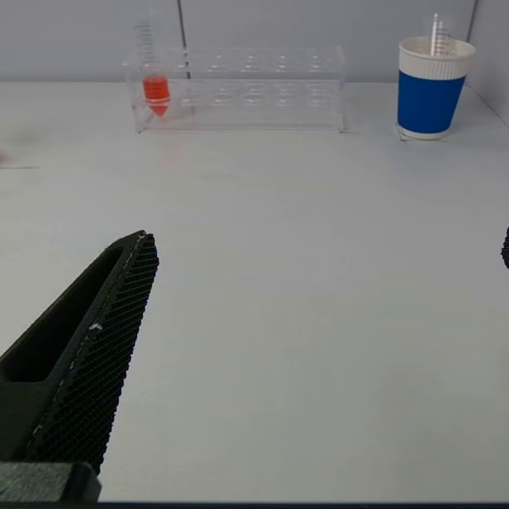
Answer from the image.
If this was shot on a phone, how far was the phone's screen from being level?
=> 52°
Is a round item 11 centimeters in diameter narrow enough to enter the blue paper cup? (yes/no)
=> no
